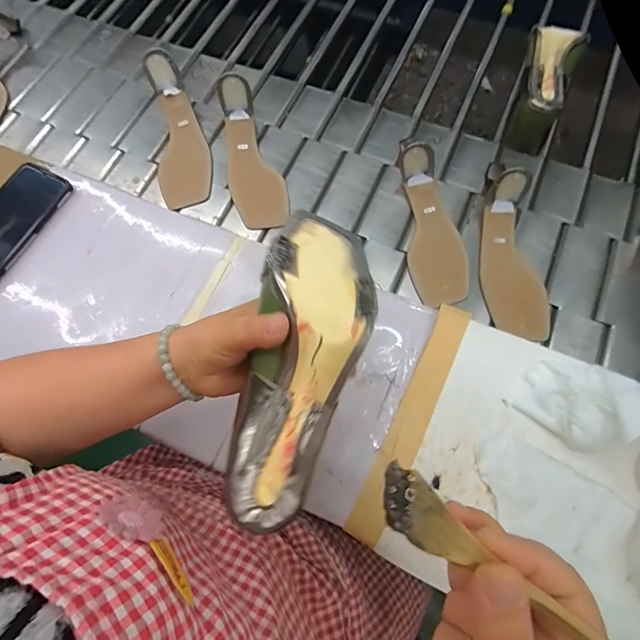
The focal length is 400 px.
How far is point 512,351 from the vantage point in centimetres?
41.8

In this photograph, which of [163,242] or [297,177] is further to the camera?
[297,177]

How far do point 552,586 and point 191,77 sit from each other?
0.74 metres

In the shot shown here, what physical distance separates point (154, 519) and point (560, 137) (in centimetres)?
96.7

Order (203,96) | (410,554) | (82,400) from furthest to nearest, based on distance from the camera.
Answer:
(203,96), (410,554), (82,400)

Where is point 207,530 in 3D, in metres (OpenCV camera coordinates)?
(-0.088, 0.164, 0.311)

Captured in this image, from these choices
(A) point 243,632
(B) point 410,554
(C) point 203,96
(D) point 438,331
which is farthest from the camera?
(C) point 203,96

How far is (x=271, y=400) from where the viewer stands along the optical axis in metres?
0.26

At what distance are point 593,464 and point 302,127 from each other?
22.19 inches

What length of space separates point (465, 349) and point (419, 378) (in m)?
0.06

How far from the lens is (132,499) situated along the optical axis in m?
0.24

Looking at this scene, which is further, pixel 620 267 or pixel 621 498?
pixel 620 267

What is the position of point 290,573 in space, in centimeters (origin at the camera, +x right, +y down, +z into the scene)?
(-2.7, 23.0, 36.3)

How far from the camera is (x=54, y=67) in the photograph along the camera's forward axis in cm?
65.4

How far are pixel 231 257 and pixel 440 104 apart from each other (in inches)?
25.10

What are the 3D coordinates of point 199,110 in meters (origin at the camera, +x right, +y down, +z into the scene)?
(-0.186, -0.324, 0.618)

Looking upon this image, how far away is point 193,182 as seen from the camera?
56.6cm

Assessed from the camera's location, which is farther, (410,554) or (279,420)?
(410,554)

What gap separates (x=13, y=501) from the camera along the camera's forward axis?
8.48 inches

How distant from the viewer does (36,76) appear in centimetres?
64.7

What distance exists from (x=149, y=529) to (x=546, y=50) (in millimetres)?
740

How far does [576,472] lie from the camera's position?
382 millimetres

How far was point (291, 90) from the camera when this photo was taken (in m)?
0.63
